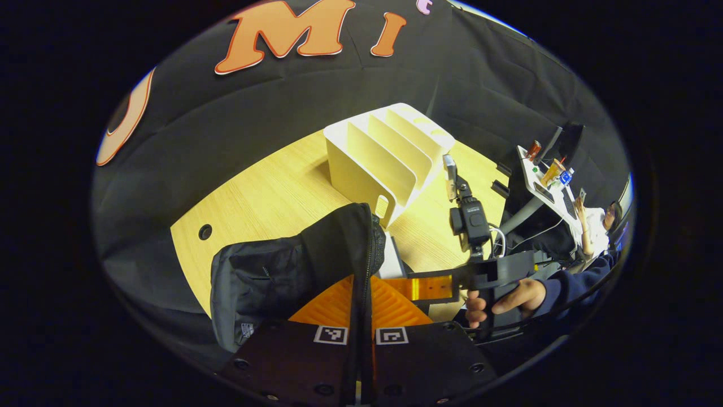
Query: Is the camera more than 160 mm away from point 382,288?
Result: No
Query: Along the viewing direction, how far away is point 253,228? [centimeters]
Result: About 41.5 cm
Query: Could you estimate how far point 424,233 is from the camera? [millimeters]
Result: About 444 mm
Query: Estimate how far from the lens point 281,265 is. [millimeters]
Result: About 301 mm
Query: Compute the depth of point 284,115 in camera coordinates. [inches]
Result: About 18.6 in
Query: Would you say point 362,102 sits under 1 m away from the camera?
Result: Yes
